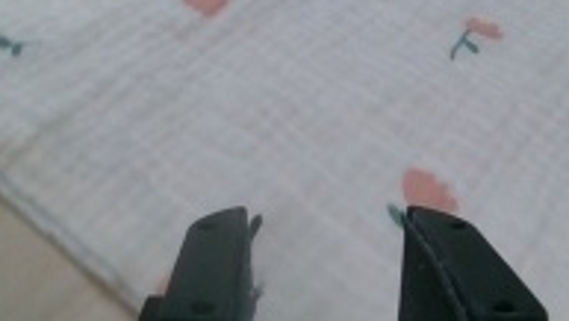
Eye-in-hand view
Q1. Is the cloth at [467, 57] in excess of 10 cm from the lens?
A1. yep

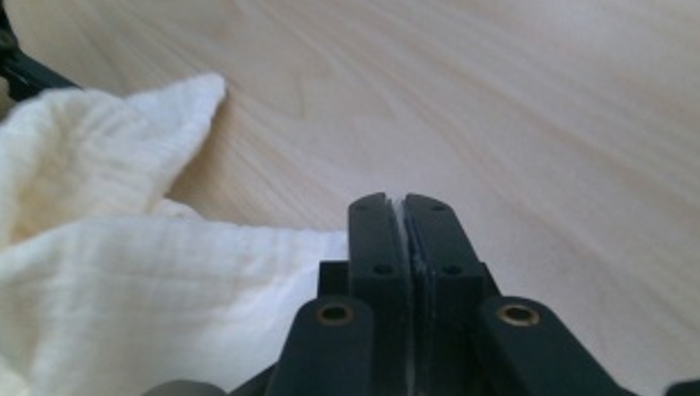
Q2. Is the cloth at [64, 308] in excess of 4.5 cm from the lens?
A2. yep

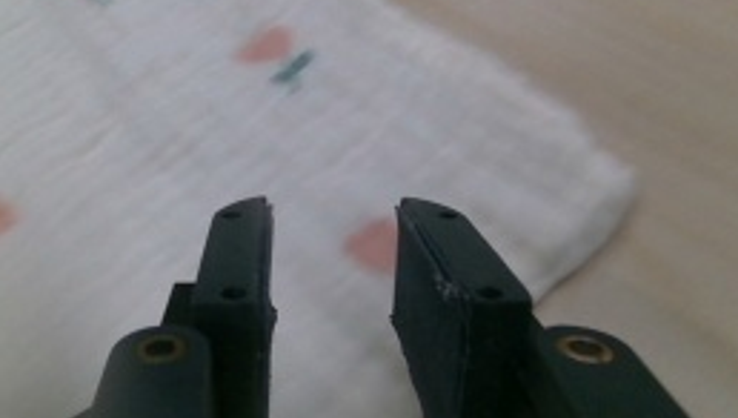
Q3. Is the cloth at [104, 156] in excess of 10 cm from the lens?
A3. yep

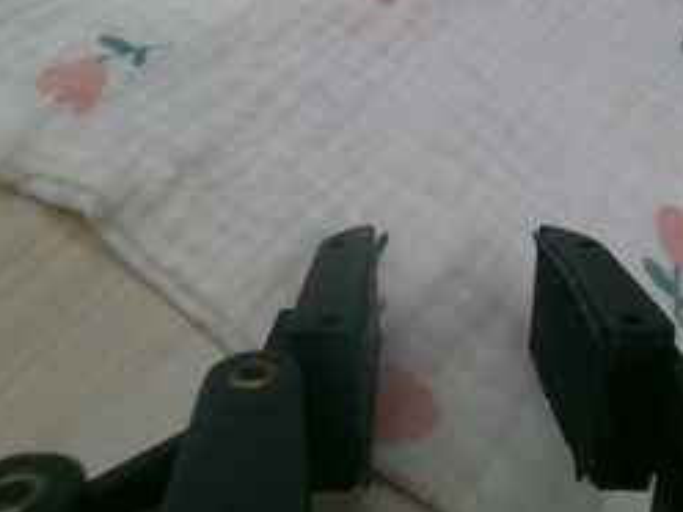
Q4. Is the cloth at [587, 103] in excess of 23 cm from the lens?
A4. nope

